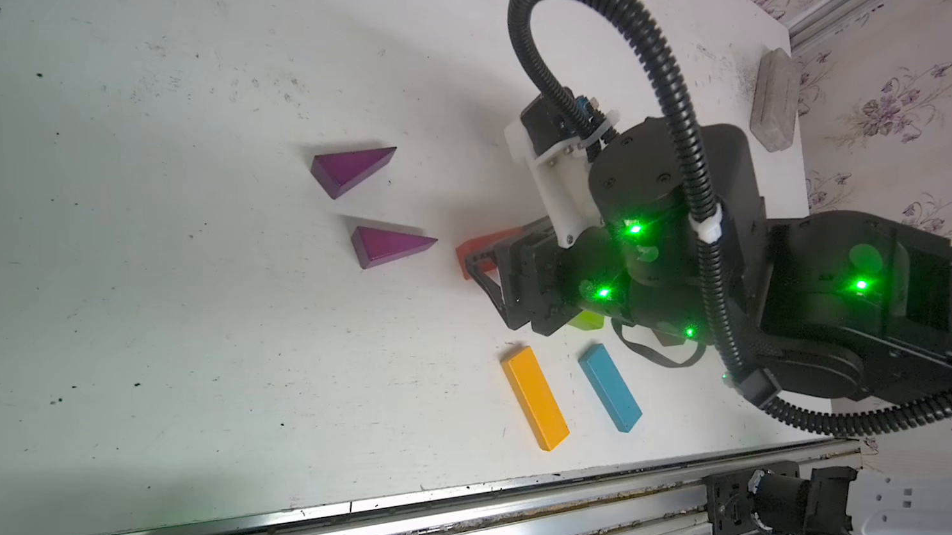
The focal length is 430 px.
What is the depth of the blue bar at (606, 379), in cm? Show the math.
Physical size ≈ 9.3 cm
Opposite edges: (588, 349), (633, 426)
Apparent size = √((633 - 588)² + (426 - 349)²) = 89 px
Depth = focal length · physical size / apparent size = 430 · 9.3 / 89 = 44.9 cm
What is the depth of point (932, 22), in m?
0.707
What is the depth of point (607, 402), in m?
0.456
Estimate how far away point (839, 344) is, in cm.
19.6
